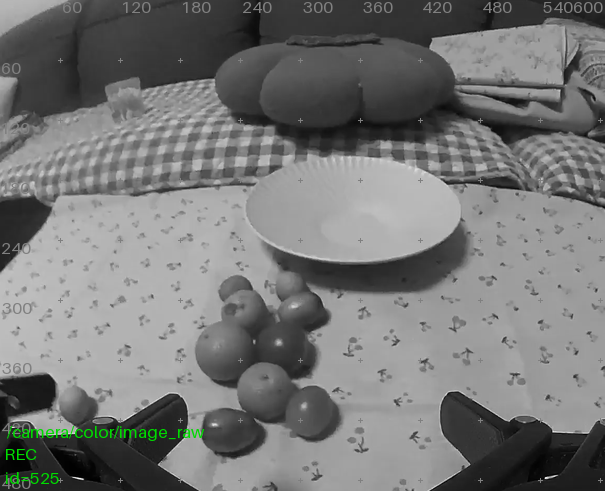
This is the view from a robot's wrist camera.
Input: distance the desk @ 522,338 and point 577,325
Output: approx. 6.1 cm
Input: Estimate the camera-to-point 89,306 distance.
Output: approx. 33.5 cm
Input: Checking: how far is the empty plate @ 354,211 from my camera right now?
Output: approx. 42.1 cm
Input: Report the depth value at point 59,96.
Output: approx. 97.0 cm
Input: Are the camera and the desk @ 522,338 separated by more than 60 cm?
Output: no
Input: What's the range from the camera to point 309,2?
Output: approx. 84.6 cm
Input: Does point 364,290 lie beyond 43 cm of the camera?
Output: no
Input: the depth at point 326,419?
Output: approx. 21.1 cm
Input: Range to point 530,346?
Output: approx. 25.3 cm
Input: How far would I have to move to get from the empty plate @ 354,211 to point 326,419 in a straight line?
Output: approx. 25.5 cm
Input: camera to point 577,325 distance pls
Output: approx. 26.4 cm
